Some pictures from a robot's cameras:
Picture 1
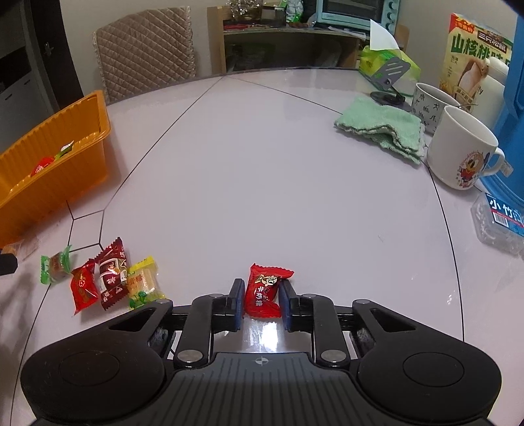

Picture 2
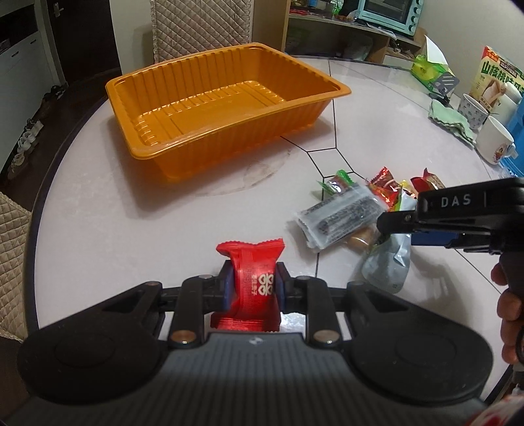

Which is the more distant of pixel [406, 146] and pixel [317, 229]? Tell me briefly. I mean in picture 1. My answer is pixel [406, 146].
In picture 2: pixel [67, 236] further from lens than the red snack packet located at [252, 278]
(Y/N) Y
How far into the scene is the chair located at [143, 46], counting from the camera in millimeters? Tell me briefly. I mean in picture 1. The camera is 727 mm from the chair located at [143, 46].
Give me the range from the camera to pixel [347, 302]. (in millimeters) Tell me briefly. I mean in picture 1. About 169 mm from the camera.
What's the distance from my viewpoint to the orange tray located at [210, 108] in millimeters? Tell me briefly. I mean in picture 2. 338 mm.
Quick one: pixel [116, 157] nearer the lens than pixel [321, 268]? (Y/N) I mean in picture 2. N
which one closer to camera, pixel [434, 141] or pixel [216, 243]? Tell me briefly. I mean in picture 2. Pixel [216, 243].
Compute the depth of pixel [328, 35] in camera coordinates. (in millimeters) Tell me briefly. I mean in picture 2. Depth: 1175 mm.
